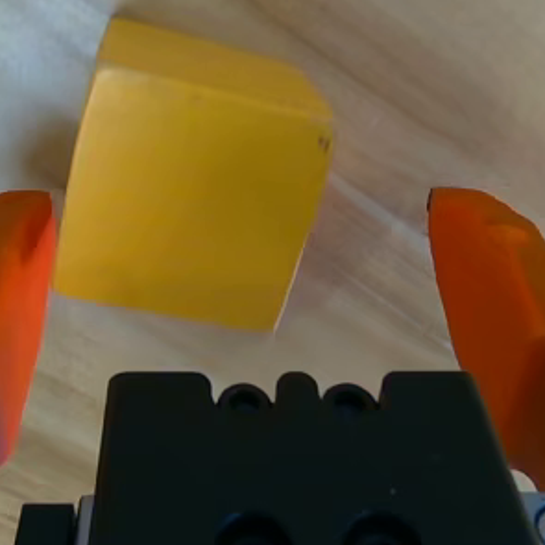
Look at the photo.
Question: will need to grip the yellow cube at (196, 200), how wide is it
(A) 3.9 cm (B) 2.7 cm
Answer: (A)

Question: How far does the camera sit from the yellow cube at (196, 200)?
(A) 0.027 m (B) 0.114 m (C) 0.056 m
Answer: (B)

